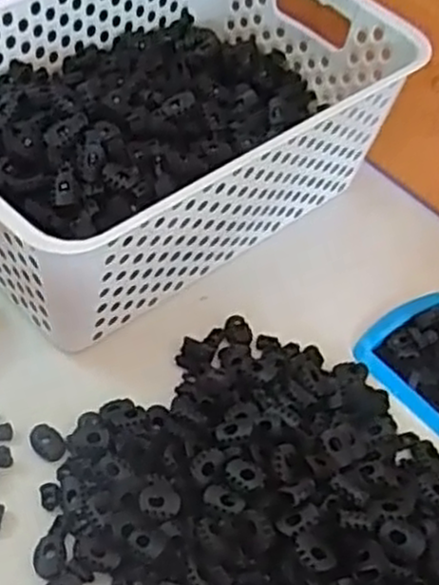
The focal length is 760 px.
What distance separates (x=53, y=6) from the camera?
1.771 ft

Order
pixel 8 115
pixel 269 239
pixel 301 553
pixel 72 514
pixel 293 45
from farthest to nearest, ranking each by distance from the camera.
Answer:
pixel 293 45, pixel 269 239, pixel 8 115, pixel 72 514, pixel 301 553

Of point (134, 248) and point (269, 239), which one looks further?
point (269, 239)

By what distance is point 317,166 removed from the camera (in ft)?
1.757

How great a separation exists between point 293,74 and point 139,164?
0.195 m

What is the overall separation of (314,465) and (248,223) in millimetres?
184

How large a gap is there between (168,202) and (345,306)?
171 millimetres

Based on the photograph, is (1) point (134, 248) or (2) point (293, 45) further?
(2) point (293, 45)

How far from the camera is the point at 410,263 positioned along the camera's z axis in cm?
57.1

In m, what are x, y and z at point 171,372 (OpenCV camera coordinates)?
(-0.030, 0.050, 0.470)

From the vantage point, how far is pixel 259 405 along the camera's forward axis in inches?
17.02

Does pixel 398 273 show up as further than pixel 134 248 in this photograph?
Yes

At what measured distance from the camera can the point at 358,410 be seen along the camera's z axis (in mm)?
459

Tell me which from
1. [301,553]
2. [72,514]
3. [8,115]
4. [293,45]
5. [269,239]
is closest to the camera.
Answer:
[301,553]

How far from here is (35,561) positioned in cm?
37.5

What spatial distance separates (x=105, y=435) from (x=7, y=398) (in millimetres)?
70

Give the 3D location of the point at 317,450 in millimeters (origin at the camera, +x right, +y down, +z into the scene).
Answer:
(52, 84, 404)

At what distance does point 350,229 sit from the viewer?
0.587 meters

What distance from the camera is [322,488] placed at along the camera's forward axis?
1.268ft

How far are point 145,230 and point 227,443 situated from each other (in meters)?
0.123

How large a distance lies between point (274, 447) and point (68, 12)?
34.2cm

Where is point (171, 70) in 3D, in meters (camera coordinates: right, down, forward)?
(-0.038, -0.161, 0.593)

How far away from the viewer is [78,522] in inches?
15.48
